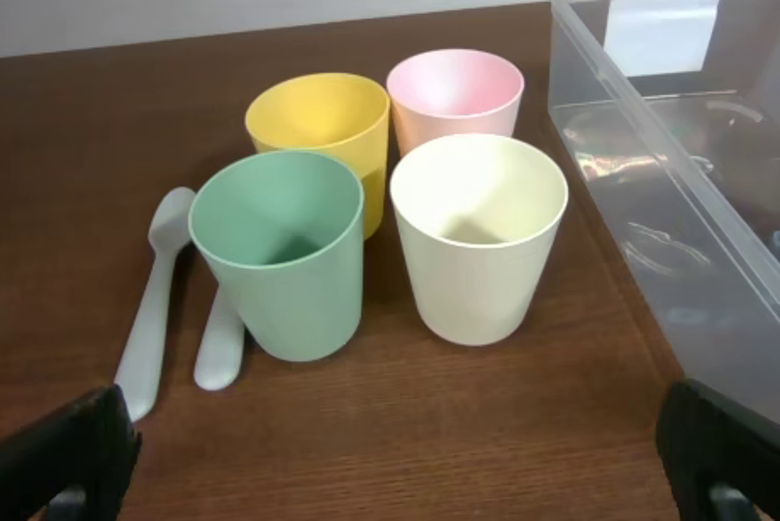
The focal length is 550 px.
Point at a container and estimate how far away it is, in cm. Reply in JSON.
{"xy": [745, 104], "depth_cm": 42.3}
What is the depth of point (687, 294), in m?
0.24
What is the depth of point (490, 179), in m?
0.27
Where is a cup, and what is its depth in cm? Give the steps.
Position in the image: (277, 207)
Opposite edges: (277, 151), (277, 357)
Apparent size = 357 - 151 = 206 px
Real size: about 9.8 cm
Depth = focal length * real size / apparent size = 550 * 9.8 / 206 = 26.2 cm
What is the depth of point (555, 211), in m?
0.23
